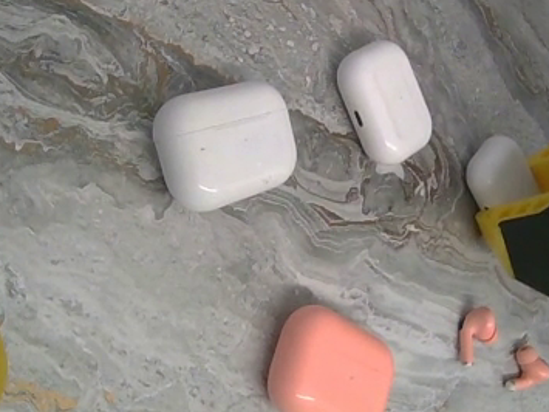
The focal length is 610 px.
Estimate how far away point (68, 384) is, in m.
0.195
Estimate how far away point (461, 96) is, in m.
0.370
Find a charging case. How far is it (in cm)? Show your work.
Position in the image: (223, 141)
Opposite edges: (212, 91), (239, 199)
Apparent span = √((239 − 212)² + (199 − 91)²) = 111 px
True span ≈ 4.2 cm
Distance = focal length × true span ÷ apparent span = 610 × 4.2 ÷ 111 = 23.1 cm
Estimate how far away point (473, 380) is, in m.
0.329
